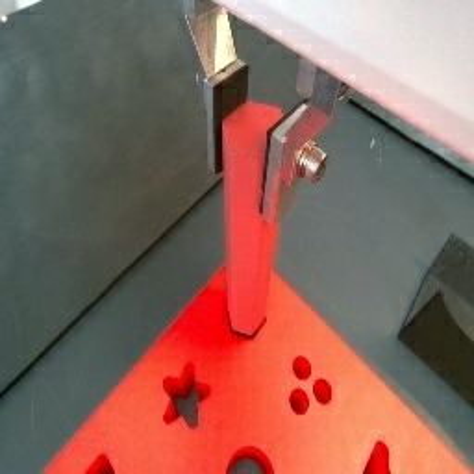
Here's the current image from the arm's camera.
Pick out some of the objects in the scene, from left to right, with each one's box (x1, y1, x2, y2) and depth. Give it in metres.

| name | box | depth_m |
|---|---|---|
| red board with holes | [46, 270, 470, 474] | 0.231 |
| black block | [398, 235, 474, 407] | 0.253 |

